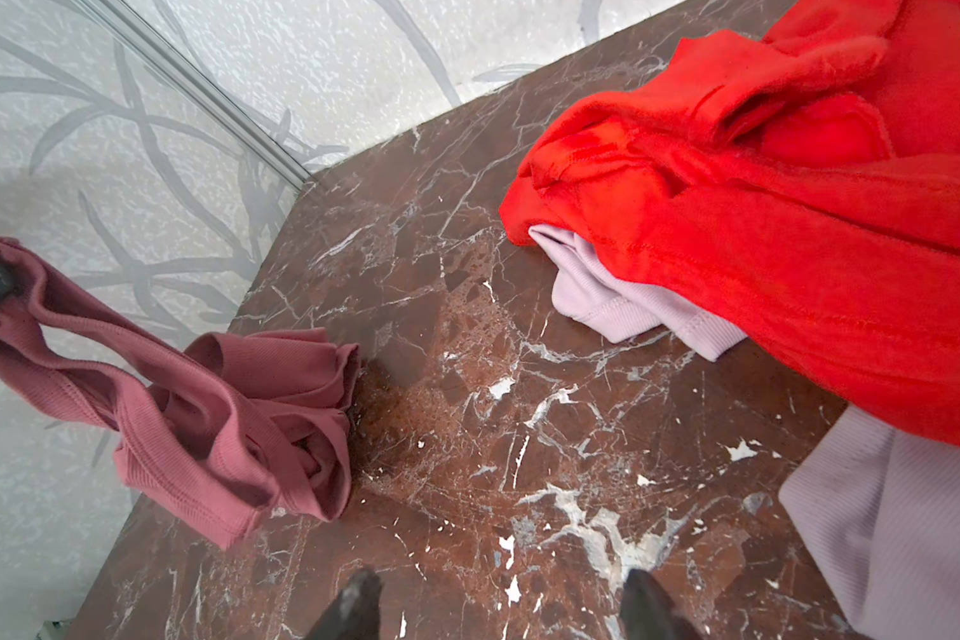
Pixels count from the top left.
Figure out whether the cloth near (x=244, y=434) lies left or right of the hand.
Left

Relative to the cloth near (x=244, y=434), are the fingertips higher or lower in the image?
Lower

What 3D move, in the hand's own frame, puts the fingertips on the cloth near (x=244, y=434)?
Left 0.150 m, down 0.077 m and forward 0.151 m

